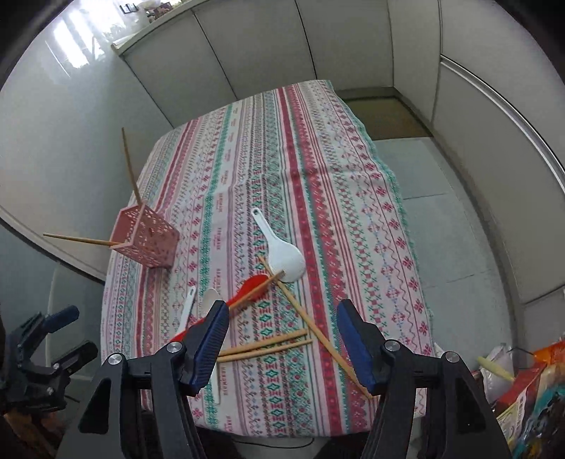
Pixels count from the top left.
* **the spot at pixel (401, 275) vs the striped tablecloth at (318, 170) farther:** The striped tablecloth at (318, 170).
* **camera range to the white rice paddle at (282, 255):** 28.7 centimeters.
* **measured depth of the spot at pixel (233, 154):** 43.2 centimeters.
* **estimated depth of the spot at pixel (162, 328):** 29.8 centimeters.
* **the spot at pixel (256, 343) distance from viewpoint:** 25.5 centimeters.
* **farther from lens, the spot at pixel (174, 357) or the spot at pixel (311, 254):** The spot at pixel (311, 254).
